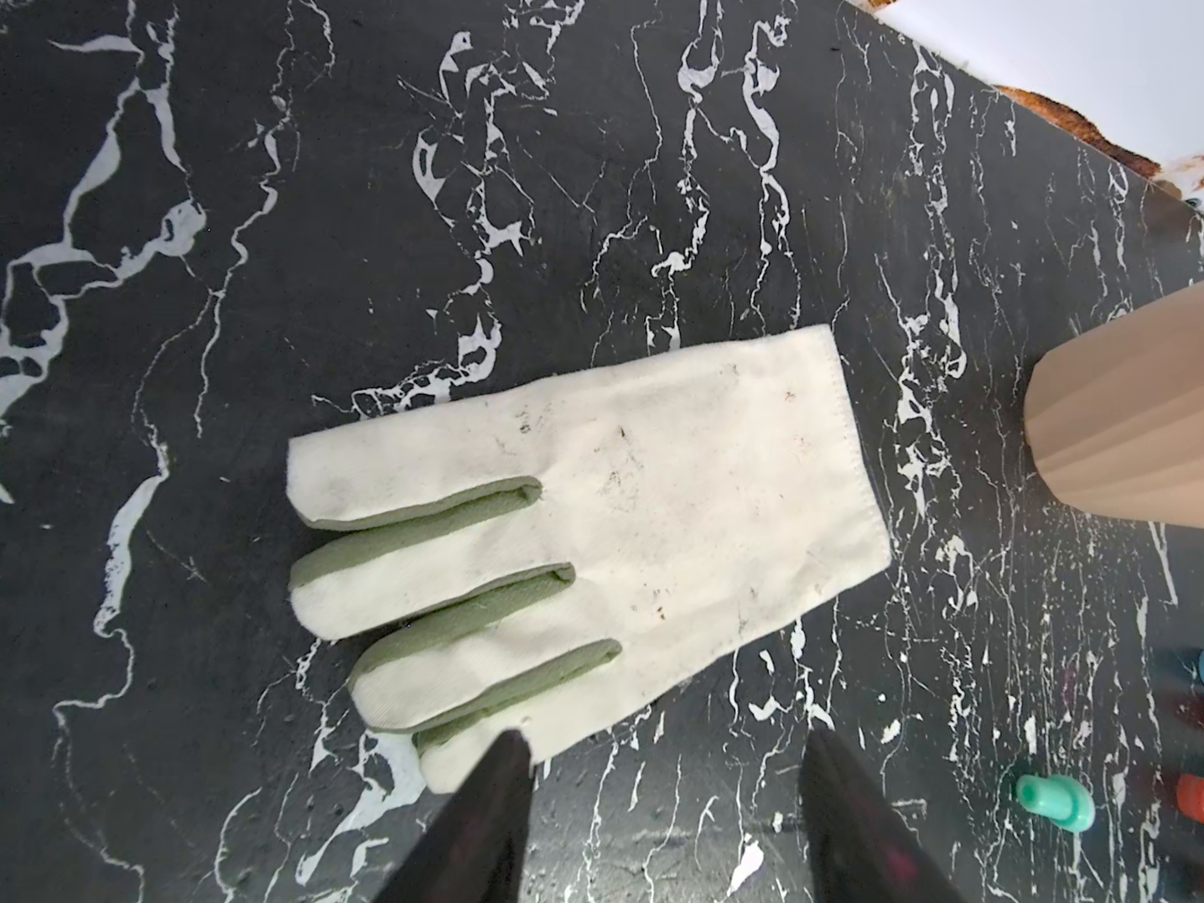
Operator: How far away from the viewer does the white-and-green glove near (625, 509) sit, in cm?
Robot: 24.1
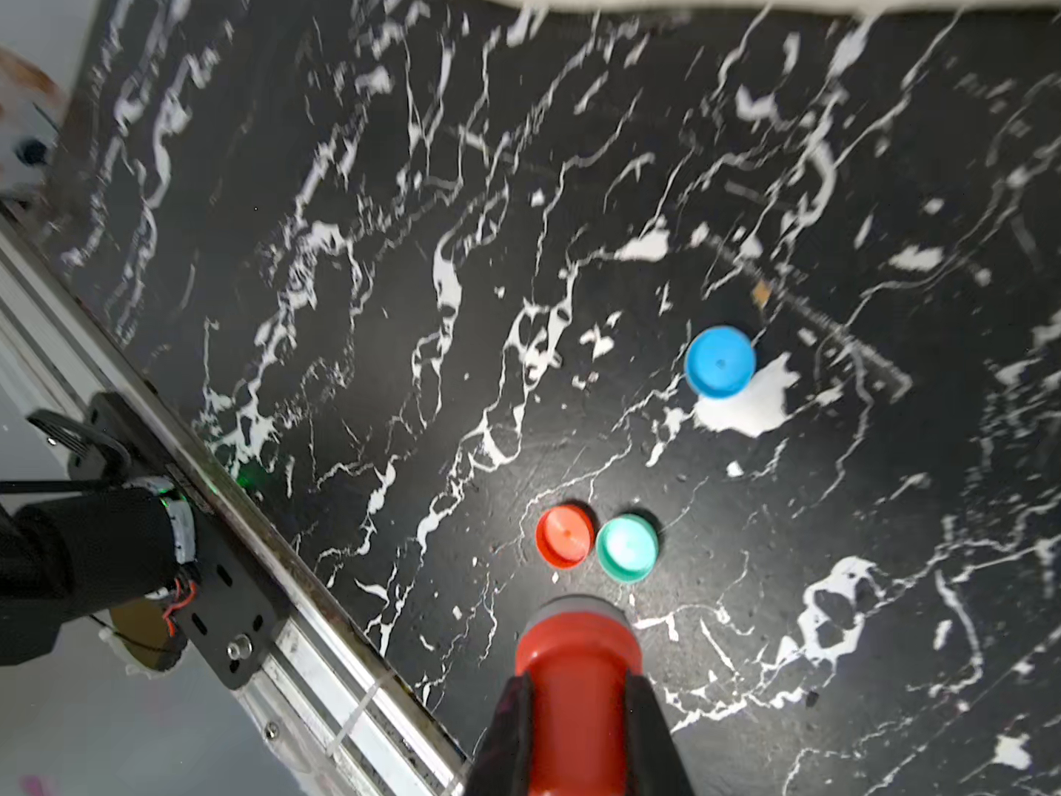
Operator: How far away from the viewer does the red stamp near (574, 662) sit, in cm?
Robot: 8.7
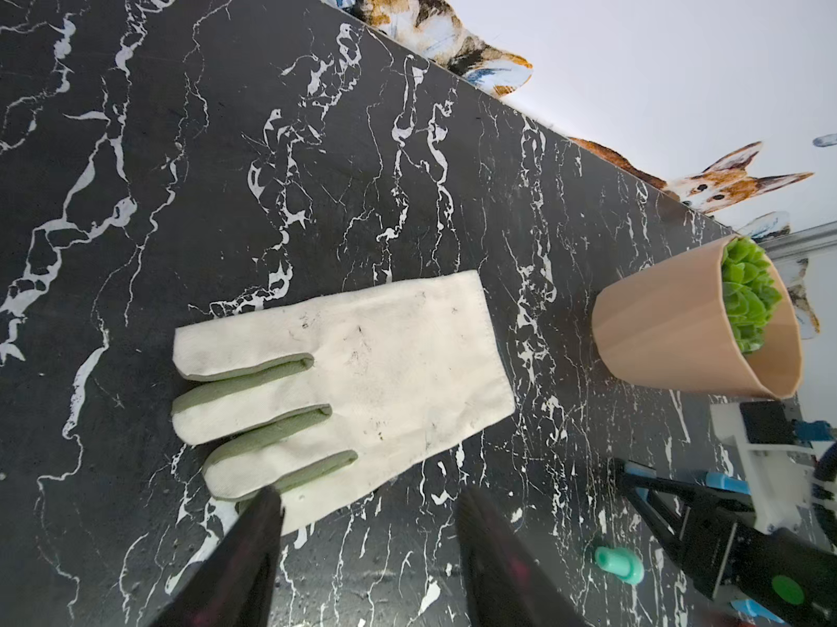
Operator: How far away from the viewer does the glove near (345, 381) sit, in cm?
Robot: 25.4
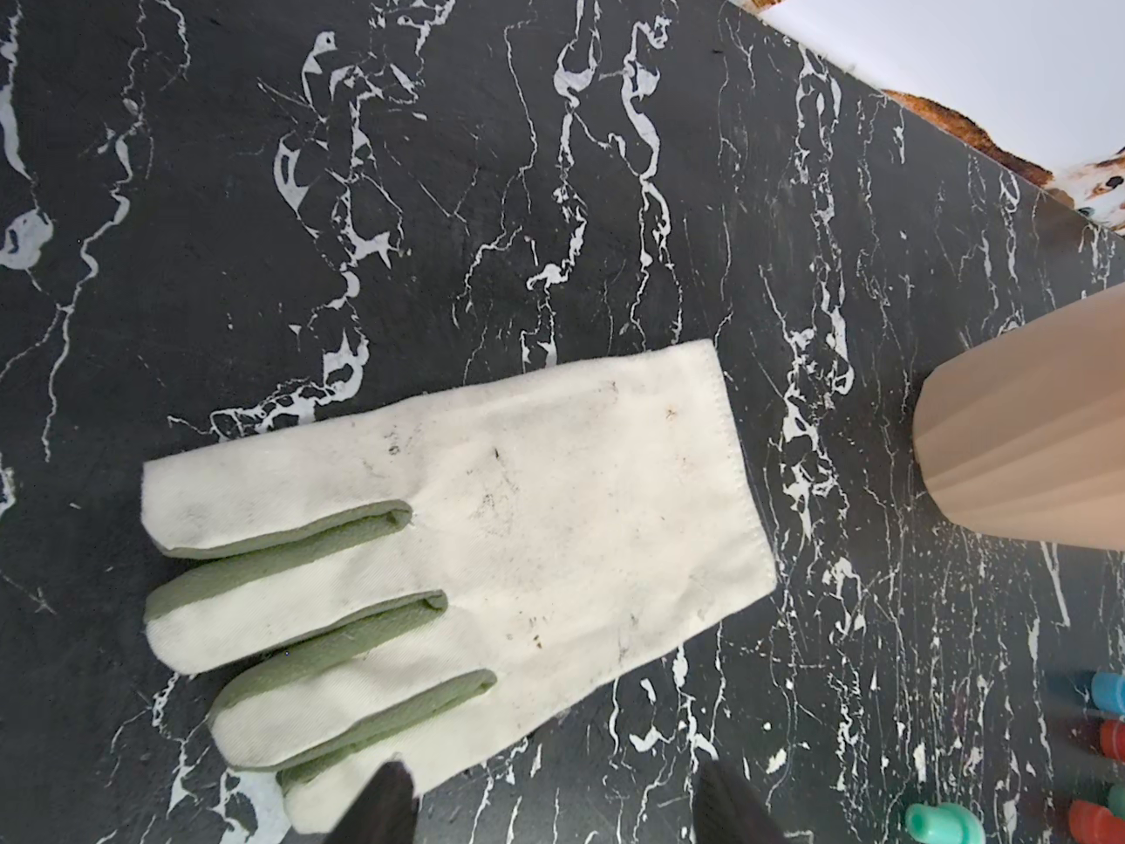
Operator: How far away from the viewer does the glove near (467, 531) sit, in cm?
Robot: 23.4
